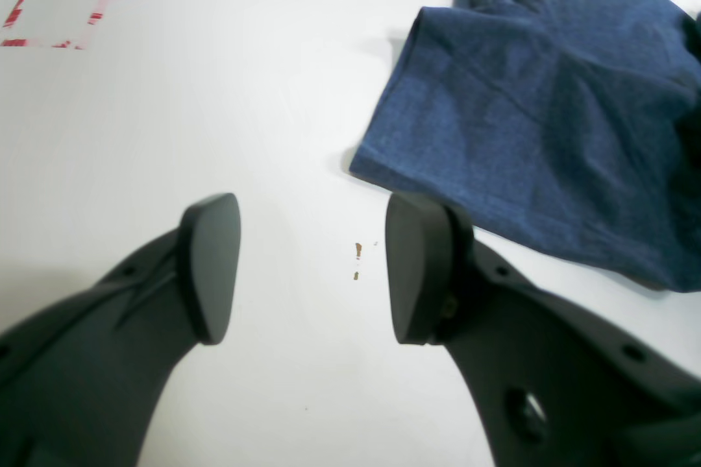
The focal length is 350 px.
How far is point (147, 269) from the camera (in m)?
0.078
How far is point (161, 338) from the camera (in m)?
0.080
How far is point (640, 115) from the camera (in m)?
0.235
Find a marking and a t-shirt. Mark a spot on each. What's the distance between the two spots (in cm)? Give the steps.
Marking: pixel (52, 23), depth ≈ 29.6 cm
T-shirt: pixel (550, 117), depth ≈ 24.0 cm
Gap across the image ≈ 39.9 cm
Depth gap = 29.6 - 24.0 = 5.6 cm
Distance = sqrt(gap across the image^2 + depth gap^2) = sqrt(39.9^2 + 5.6^2) = 40.3 cm
